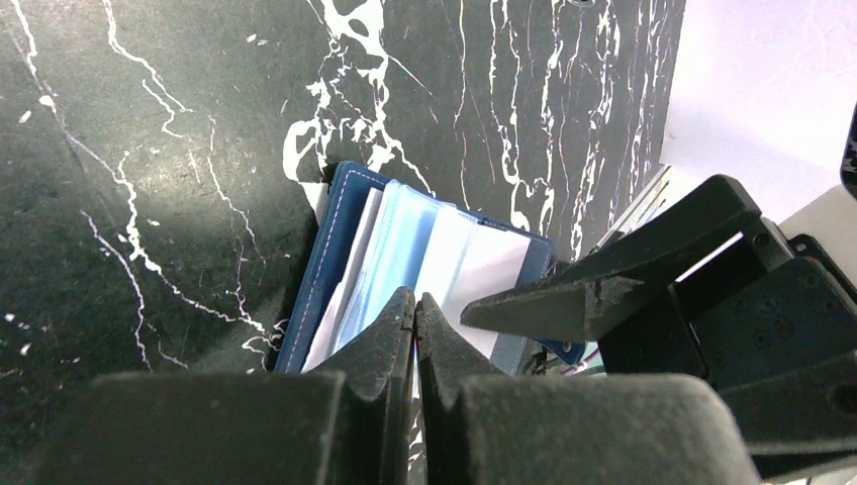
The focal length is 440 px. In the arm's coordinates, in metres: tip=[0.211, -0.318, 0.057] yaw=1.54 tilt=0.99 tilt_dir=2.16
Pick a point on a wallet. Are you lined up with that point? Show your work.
Wallet: pixel (426, 252)
Spot straight below the gripper: (353, 275)
Error right in the picture ≈ 0.034 m
Error up in the picture ≈ 0.001 m
Picture right, in the arm's axes = (cos(yaw), sin(yaw)) = (cos(1.54), sin(1.54)) = (0.031, 1.000)
Picture up, in the arm's axes = (-sin(yaw), cos(yaw)) = (-1.000, 0.031)
Move = error right · picture right + error up · picture up = 0.034 · (0.031, 1.000) + 0.001 · (-1.000, 0.031) = (0.000, 0.034) m
Target = tip + move = (0.211, -0.318) + (0.000, 0.034) = (0.211, -0.284) m
Distance to move = √(0.000² + 0.034²) = 0.034 m
Lined up (within 0.02 m)? 0.034 ≥ 0.02, so no
